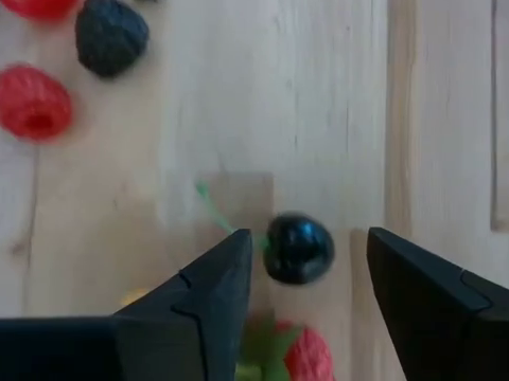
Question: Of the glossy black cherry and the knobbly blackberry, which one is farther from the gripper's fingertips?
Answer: the knobbly blackberry

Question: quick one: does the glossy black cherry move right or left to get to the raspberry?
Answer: left

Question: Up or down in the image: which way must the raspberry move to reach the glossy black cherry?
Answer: down

